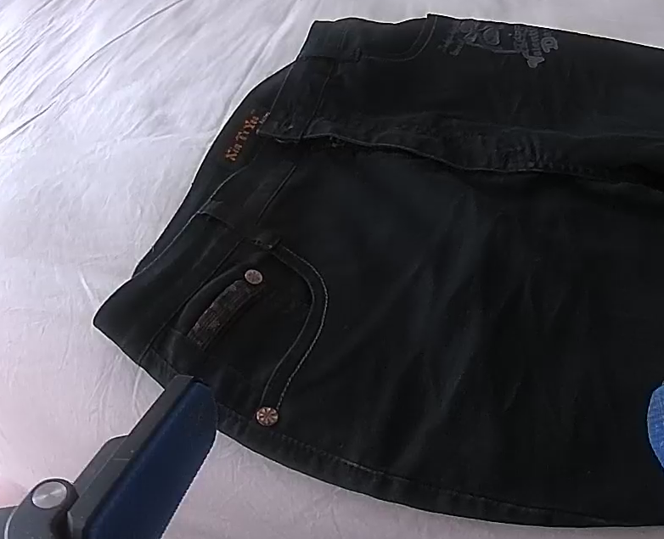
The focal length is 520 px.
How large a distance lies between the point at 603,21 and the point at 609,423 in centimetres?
48.3

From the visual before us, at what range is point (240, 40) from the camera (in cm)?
57.1

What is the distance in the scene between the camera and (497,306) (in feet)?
0.95

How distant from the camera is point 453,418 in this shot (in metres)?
0.26

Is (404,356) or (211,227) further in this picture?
(211,227)

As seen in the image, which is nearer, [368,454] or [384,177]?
[368,454]

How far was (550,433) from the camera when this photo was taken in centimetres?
24.6

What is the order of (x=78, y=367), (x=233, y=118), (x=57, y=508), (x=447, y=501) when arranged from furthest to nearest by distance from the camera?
(x=233, y=118), (x=78, y=367), (x=447, y=501), (x=57, y=508)

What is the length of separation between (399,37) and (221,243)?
269mm

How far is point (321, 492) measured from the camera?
26.8 centimetres

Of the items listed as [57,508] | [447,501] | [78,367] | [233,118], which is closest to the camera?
[57,508]

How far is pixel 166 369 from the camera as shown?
30.7 cm

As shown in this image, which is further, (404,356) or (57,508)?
(404,356)

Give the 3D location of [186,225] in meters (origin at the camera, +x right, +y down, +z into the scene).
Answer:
(-0.108, -0.031, 0.375)

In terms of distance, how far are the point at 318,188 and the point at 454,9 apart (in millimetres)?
333

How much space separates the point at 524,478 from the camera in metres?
0.24

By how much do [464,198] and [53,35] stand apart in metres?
0.76

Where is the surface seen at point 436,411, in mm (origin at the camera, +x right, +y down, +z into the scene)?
(53, 76, 267)

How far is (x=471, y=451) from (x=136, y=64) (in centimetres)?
58.0

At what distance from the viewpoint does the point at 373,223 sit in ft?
1.12

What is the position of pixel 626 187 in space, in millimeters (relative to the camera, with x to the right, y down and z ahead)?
(199, -56, 314)

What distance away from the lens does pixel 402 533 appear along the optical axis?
0.819ft

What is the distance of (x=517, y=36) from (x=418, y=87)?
13.0cm
